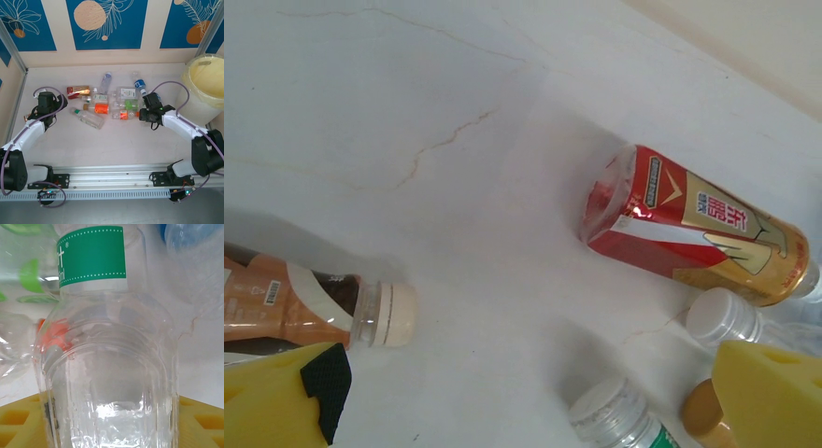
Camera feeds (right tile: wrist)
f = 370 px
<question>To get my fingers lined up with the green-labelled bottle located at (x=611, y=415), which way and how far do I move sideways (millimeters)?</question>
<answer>right: 42 mm</answer>
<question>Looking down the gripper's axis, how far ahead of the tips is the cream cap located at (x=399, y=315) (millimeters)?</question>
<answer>~71 mm</answer>
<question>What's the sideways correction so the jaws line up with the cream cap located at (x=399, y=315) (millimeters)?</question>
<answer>left: 62 mm</answer>
